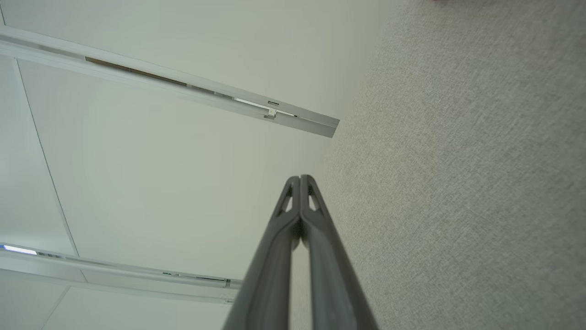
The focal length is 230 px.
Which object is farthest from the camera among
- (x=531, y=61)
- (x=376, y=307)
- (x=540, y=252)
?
(x=376, y=307)

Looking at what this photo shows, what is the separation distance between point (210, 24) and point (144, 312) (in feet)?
4.581

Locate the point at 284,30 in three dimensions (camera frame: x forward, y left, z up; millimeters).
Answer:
(613, 24, 361)

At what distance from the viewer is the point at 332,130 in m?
0.793

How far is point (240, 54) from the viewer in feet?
2.108

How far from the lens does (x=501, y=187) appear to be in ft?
0.455

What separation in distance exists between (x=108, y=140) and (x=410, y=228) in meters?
0.977

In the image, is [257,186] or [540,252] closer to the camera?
[540,252]

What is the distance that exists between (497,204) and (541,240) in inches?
1.14

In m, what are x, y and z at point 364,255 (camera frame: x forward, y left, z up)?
(0.251, -0.079, -0.102)

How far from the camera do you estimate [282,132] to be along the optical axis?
0.795m

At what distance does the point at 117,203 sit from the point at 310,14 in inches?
41.12

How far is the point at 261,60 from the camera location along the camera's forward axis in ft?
2.145

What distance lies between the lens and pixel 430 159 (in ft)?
0.639

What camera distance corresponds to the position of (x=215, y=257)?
1172 millimetres

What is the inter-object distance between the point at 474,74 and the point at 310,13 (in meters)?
0.542

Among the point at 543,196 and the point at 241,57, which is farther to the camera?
the point at 241,57

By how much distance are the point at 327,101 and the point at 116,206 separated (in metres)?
0.989

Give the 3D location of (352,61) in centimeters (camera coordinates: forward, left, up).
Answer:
(66.2, -17.6, 30.0)

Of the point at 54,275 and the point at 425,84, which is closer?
the point at 425,84

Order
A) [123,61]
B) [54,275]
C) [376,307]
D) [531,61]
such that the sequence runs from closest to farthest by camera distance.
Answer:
1. [531,61]
2. [376,307]
3. [123,61]
4. [54,275]

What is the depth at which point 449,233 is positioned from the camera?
164mm

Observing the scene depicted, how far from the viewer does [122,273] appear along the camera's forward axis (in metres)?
1.236
